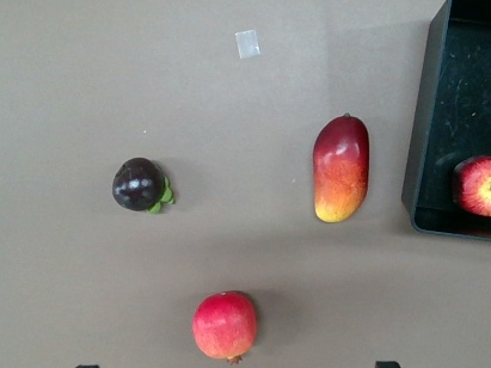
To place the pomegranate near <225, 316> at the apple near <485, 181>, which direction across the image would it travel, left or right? Right
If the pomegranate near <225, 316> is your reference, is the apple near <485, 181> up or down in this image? Up
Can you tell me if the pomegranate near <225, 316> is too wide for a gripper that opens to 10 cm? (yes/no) No
